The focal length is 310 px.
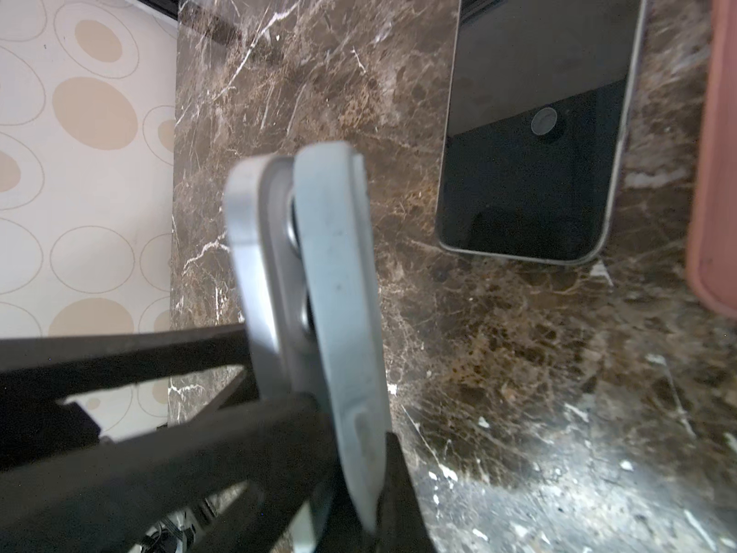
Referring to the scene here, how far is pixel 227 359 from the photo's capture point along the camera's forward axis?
0.284ft

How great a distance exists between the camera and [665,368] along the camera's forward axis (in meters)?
0.099

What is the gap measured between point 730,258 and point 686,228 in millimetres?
13

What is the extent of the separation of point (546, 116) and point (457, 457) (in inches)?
5.78

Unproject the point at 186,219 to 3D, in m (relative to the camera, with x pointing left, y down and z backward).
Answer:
(0.278, -0.082, -0.479)

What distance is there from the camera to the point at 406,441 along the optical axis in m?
0.174

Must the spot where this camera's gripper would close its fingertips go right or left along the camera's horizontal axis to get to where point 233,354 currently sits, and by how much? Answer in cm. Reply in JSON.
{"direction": "left", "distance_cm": 4.0}

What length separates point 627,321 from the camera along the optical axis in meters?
0.106

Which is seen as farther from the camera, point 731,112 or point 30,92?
point 30,92

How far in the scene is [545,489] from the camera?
0.405 feet

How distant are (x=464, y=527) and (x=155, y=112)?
0.725 m

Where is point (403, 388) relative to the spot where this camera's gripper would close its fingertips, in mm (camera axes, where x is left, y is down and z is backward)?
(-18, 9, -80)

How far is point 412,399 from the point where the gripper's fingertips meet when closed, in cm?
8.0

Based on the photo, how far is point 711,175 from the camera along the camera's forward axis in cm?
8.9

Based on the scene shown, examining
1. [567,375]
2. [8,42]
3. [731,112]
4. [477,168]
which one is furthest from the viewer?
[8,42]

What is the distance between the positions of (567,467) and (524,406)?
0.077 ft

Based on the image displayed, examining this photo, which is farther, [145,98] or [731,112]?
[145,98]

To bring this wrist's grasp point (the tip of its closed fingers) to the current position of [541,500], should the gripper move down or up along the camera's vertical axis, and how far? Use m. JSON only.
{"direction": "down", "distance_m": 0.035}

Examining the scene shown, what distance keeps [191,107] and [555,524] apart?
587 millimetres

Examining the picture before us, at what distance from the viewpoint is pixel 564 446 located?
119 mm

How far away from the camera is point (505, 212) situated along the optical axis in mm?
130

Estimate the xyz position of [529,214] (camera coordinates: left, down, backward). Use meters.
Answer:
(-0.065, -0.023, -0.123)

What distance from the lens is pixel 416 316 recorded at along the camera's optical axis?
17.0 centimetres

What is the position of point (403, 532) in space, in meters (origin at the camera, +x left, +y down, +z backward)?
(-0.007, 0.047, -0.061)

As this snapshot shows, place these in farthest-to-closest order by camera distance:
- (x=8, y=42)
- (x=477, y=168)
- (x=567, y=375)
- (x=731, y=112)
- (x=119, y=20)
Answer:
1. (x=119, y=20)
2. (x=8, y=42)
3. (x=477, y=168)
4. (x=567, y=375)
5. (x=731, y=112)
